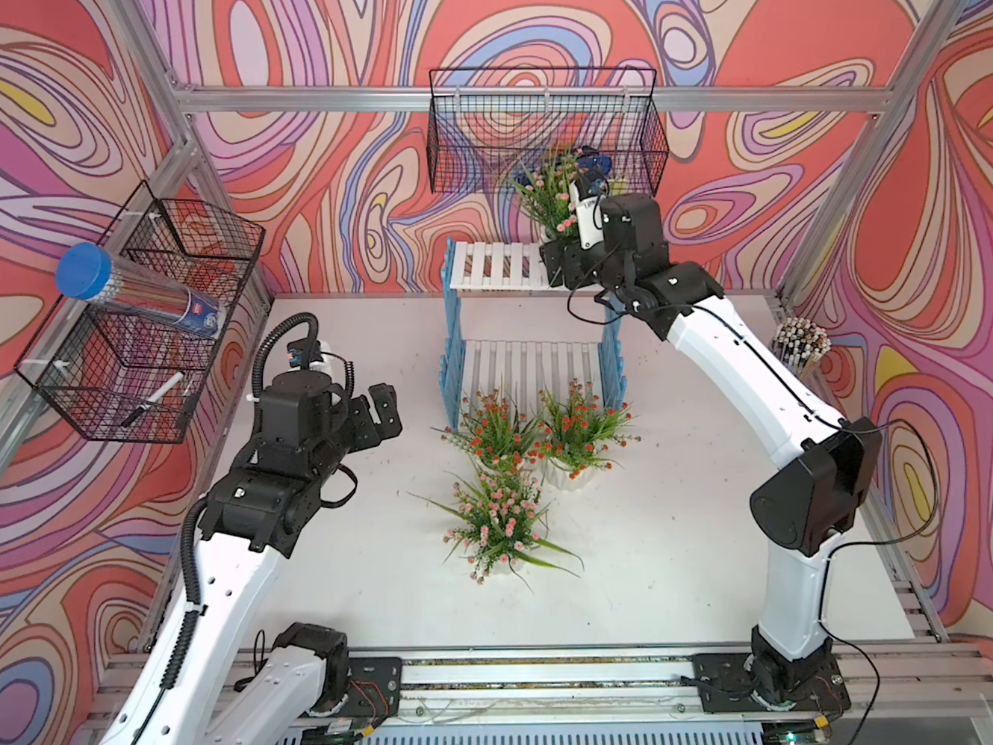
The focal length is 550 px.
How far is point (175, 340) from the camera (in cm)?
72.6
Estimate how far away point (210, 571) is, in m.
0.449
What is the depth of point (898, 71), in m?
0.887
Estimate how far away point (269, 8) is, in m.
0.824
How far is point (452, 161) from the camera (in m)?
1.024
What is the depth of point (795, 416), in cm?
51.1
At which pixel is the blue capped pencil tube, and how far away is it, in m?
(128, 288), 0.663 m
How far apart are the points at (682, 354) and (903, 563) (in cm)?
65.8
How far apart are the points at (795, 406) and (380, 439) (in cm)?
44.4
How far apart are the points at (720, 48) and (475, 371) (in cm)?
69.1
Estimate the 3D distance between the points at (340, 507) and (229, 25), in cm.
75.2
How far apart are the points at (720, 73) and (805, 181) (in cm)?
30.1
